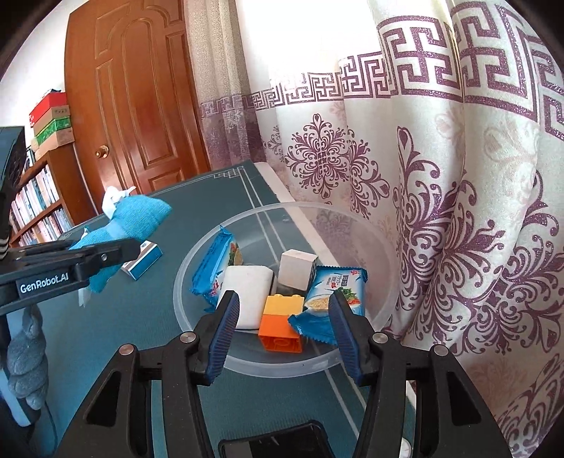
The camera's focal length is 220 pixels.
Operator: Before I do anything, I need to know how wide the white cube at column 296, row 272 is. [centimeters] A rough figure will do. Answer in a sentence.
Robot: Width-wise, the white cube at column 296, row 272 comes in at 3 centimeters.
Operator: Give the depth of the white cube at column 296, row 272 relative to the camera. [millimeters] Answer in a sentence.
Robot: Measured from the camera, the white cube at column 296, row 272 is 196 millimeters away.
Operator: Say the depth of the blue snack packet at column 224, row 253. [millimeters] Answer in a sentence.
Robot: The blue snack packet at column 224, row 253 is at a depth of 211 millimeters.
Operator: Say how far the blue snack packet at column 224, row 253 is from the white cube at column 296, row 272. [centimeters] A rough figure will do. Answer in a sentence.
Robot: The actual distance between the blue snack packet at column 224, row 253 and the white cube at column 296, row 272 is close to 7 centimeters.
